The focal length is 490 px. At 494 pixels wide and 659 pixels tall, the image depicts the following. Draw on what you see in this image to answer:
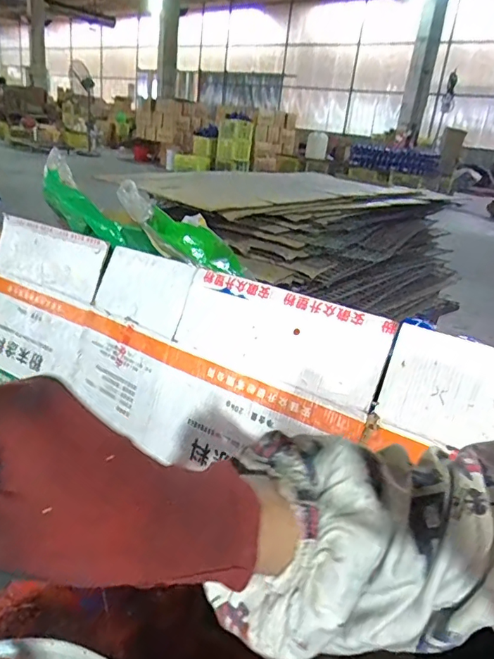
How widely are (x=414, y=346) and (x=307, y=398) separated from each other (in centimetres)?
18.2

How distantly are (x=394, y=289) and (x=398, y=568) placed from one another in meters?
1.79

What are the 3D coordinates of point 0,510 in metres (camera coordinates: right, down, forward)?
(-0.083, 0.061, 0.166)

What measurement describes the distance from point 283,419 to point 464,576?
554mm

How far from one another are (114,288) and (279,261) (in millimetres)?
531

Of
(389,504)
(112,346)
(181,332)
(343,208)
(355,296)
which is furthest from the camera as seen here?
(355,296)

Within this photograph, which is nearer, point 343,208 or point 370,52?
point 343,208

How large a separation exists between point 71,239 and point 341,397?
0.71 meters

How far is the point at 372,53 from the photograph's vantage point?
218.7cm

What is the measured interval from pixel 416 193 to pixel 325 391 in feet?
4.08

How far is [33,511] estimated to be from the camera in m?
0.17

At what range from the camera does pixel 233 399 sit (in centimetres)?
82.9

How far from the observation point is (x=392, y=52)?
78.17 inches

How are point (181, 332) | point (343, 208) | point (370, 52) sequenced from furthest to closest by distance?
point (370, 52) > point (343, 208) > point (181, 332)

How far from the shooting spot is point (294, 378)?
0.79 meters

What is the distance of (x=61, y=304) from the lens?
109.5 centimetres

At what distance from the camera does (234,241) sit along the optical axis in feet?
4.54

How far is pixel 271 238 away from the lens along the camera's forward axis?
1.36 m

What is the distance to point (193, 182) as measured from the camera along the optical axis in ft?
4.39

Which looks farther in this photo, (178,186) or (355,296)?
(355,296)

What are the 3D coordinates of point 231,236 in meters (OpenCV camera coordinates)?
(-0.043, -0.261, 1.382)

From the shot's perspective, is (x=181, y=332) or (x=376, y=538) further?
(x=181, y=332)

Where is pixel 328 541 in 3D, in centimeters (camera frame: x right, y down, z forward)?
(3.6, 9.3, 21.5)
